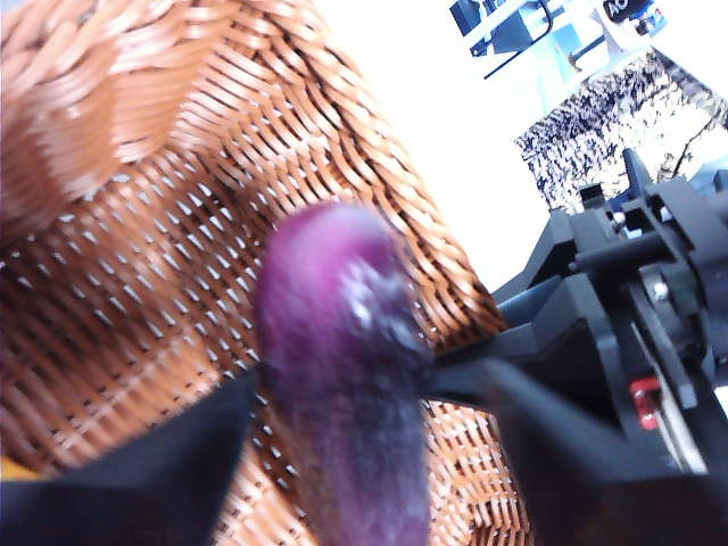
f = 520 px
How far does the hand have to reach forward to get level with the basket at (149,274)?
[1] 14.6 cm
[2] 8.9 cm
[2]
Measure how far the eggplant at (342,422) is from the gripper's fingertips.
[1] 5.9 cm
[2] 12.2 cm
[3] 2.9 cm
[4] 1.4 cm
[4]
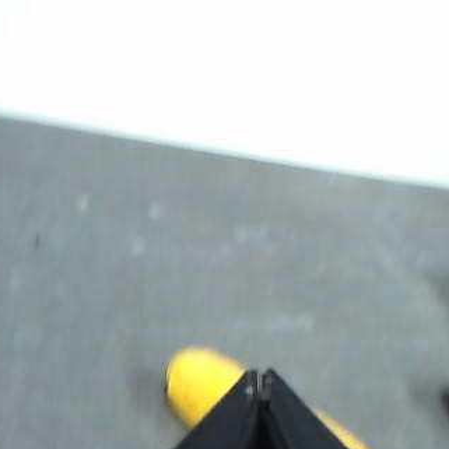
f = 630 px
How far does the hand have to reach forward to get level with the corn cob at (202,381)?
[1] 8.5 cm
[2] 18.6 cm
[2]
